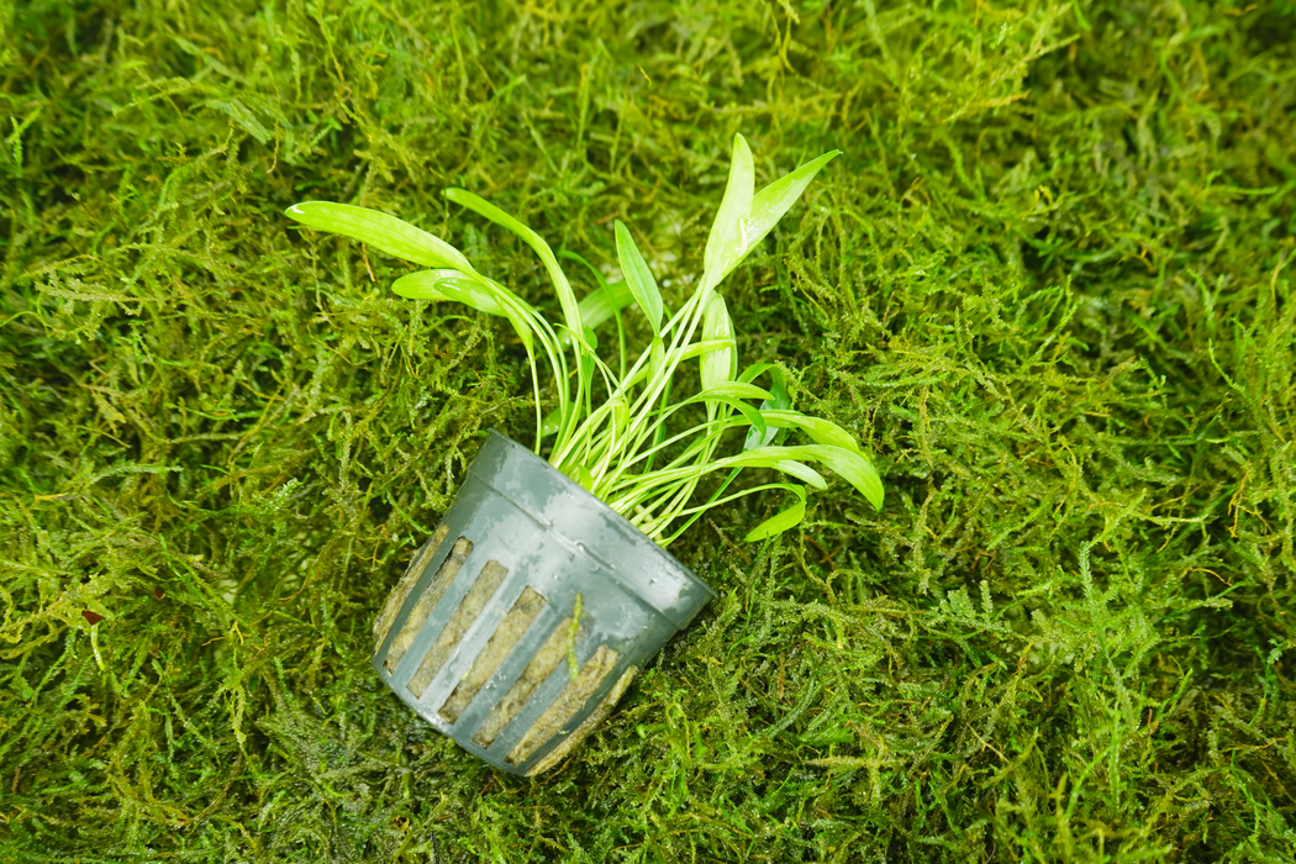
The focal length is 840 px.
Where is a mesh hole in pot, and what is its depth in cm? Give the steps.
Pixel: (428, 601)
Edge pixels: (386, 669), (467, 538)
Size in pixels = √((467 − 386)² + (669 − 538)²) = 154 px
Actual size ≈ 2.8 cm
Distance from the camera = focal length × actual size ÷ size in pixels = 840 × 2.8 ÷ 154 = 15.3 cm
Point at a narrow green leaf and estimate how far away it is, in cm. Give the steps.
Pixel: (380, 233)
Edge pixels: (293, 205), (472, 265)
Size in pixels = √((472 − 293)² + (265 − 205)²) = 189 px
Actual size ≈ 3.4 cm
Distance from the camera = focal length × actual size ÷ size in pixels = 840 × 3.4 ÷ 189 = 15.1 cm
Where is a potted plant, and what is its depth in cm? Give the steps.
Pixel: (593, 493)
Edge pixels: (473, 752), (737, 140)
Size in pixels = √((737 − 473)² + (752 − 140)²) = 667 px
Actual size ≈ 12.2 cm
Distance from the camera = focal length × actual size ÷ size in pixels = 840 × 12.2 ÷ 667 = 15.4 cm
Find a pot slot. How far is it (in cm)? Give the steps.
Pixel: (458, 626)
Edge pixels: (412, 693), (499, 562)
Size in pixels = √((499 − 412)² + (693 − 562)²) = 157 px
Actual size ≈ 2.8 cm
Distance from the camera = focal length × actual size ÷ size in pixels = 840 × 2.8 ÷ 157 = 15.0 cm
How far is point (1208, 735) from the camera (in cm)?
16.6
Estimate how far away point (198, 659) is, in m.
0.17
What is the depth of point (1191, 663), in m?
0.17
